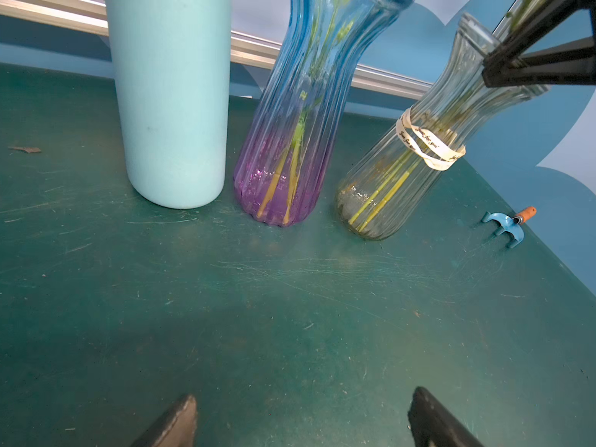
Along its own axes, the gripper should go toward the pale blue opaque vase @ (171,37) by 83 millimetres left and 124 millimetres up.
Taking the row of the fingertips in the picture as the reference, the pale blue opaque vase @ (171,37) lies above it.
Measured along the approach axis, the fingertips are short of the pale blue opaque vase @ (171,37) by 137 millimetres.
